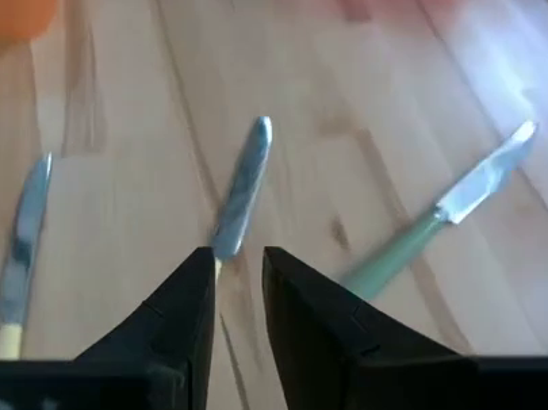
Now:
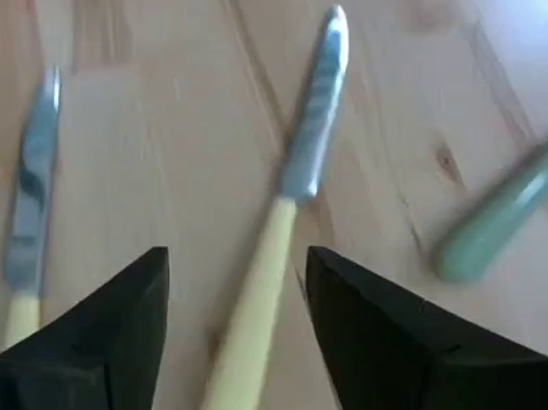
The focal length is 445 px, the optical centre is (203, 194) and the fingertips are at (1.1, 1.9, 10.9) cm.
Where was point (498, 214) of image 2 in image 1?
[378, 272]
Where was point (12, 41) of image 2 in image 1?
[18, 132]
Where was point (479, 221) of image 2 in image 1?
[364, 276]
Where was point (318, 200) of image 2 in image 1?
[239, 260]
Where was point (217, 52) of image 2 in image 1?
[170, 144]
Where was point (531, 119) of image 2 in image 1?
[404, 203]
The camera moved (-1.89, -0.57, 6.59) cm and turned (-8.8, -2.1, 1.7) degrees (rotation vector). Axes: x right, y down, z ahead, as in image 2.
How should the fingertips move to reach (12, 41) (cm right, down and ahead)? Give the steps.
Same point in image 1: (18, 132)
Lens distortion: small
Without the rotation = (18, 132) rotated by (8.8, 2.1, -1.7) degrees = (28, 67)
Shift in y = 67 − 41 = 26 px
Pixels from centre = 67 − 194 = -127 px
Depth = (focal length × move down − pixels from centre × move ahead) / shift = (445 × (-0.57) − (-127) × 6.59) / 26 = (-253.65 − (-836.93)) / 26 = 583.28 / 26 = 22.4 cm
Right of the camera = (x − centre x) × depth / focal length = (12 − 203) × 22.4 / 445 = -9.6 cm
Down from the camera = (y − centre y) × depth / focal length = (41 − 194) × 22.4 / 445 = -7.7 cm
From the fingertips = (right, down, depth) − fingertips = (-9.6, -7.7, 22.4) − (1.1, 1.9, 10.9) = (-10.7, -9.6, 11.5) cm
Between the fingers? no
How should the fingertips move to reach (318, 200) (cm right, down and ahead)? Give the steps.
Same point in image 1: (239, 260)
Lens distortion: small
Without the rotation = (239, 260) rotated by (8.8, 2.1, -1.7) degrees = (256, 190)
Shift in x = 256 − 318 = -62 px
Pixels from centre = 256 − 203 = 53 px
Depth = (focal length × move right − pixels from centre × move ahead) / shift = (445 × (-1.89) − 53 × 6.59) / (-62) = (-841.05 − 349.27) / (-62) = -1190.32 / (-62) = 19.2 cm
Right of the camera = (x − centre x) × depth / focal length = (318 − 203) × 19.2 / 445 = 5.0 cm
Down from the camera = (y − centre y) × depth / focal length = (200 − 194) × 19.2 / 445 = 0.3 cm
From the fingertips = (right, down, depth) − fingertips = (5.0, 0.3, 19.2) − (1.1, 1.9, 10.9) = (3.9, -1.6, 8.3) cm
Between the fingers? no
